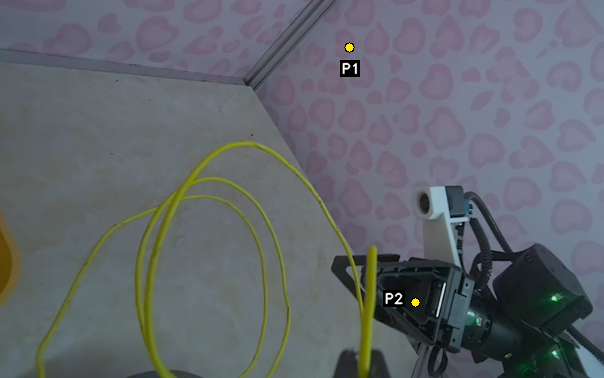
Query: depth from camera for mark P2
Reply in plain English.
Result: The depth is 312 millimeters.
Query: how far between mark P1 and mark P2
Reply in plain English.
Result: About 622 millimeters, straight-line.
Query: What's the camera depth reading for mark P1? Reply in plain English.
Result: Maybe 787 millimeters.
